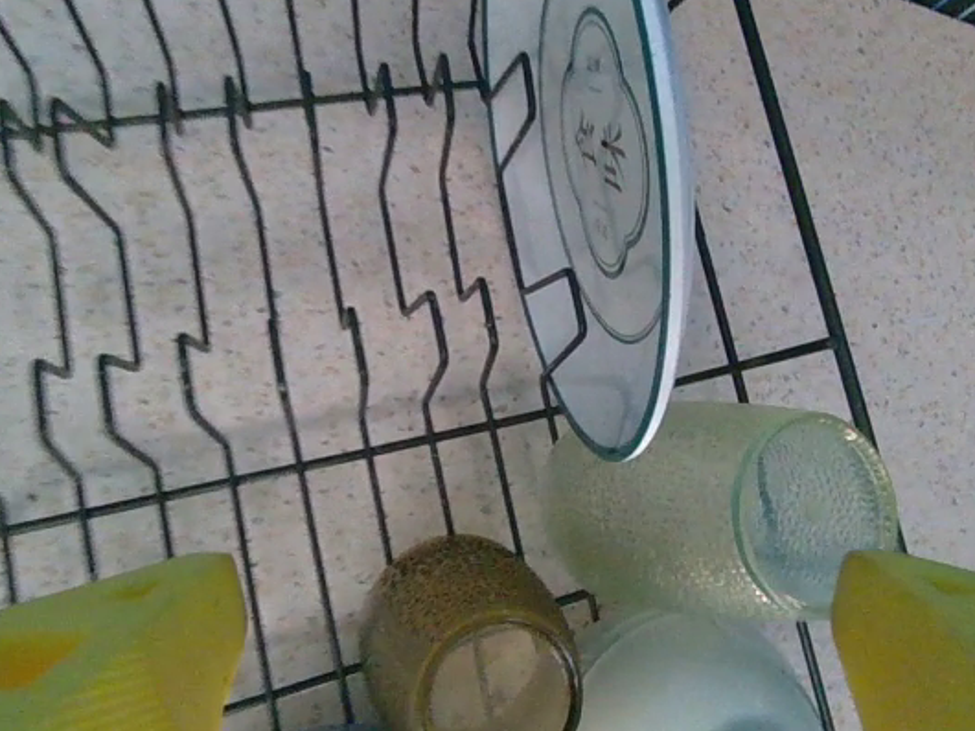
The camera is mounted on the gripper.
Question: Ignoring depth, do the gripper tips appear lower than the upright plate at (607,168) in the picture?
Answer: yes

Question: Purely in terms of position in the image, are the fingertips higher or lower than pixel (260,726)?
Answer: higher

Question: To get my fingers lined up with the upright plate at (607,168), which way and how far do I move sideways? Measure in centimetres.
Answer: right 2.5 cm

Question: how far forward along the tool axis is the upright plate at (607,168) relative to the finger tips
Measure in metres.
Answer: 0.168 m

